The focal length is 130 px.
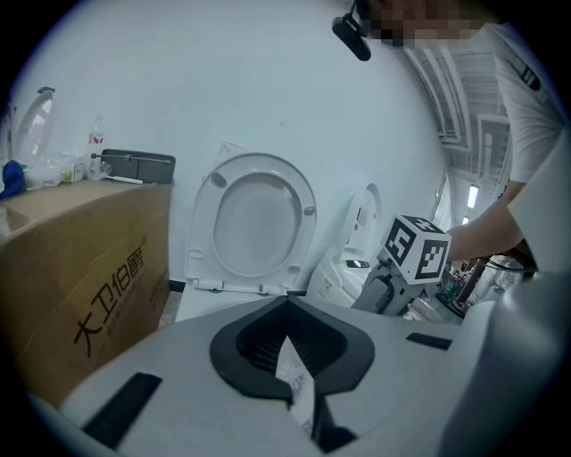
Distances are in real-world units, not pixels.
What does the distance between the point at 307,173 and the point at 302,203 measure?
359 millimetres

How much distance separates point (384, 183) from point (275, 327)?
1.200 meters

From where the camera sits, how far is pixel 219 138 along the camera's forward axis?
479mm

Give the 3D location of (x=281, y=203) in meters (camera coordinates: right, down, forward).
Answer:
(-0.012, -0.074, 0.380)

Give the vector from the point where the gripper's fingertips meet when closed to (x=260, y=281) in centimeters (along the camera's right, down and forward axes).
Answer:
(-9.1, 11.6, 30.8)

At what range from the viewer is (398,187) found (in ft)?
3.201

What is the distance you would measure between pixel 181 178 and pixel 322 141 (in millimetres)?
710

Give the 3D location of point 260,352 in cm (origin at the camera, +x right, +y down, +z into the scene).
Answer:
(-1.6, 7.8, 6.8)

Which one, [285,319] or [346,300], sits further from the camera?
[346,300]

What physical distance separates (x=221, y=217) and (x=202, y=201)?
6.3 cm

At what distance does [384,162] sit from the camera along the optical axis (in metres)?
0.825

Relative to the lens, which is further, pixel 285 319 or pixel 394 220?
pixel 394 220

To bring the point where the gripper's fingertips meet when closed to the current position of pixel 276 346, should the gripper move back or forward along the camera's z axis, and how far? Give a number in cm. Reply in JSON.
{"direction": "back", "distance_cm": 2.8}

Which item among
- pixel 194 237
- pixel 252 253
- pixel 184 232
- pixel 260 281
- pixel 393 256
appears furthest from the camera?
pixel 184 232

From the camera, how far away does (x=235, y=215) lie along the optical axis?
34.2 centimetres

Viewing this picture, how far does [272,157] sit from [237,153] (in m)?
0.092

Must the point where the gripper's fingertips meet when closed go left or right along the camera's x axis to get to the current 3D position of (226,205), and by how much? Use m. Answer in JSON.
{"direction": "left", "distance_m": 0.160}

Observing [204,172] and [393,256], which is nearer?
[393,256]

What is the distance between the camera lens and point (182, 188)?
1.633ft

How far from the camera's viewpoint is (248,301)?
0.397 m

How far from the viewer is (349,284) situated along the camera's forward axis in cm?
61.9

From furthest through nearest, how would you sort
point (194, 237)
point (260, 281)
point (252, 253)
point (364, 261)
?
point (364, 261)
point (260, 281)
point (252, 253)
point (194, 237)

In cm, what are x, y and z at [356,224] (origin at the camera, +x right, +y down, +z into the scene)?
(44.7, -3.3, 79.5)

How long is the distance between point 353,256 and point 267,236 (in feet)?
2.220

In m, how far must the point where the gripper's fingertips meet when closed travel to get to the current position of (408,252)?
0.148

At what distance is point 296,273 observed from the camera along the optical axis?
447 millimetres

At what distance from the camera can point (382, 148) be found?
2.535 feet
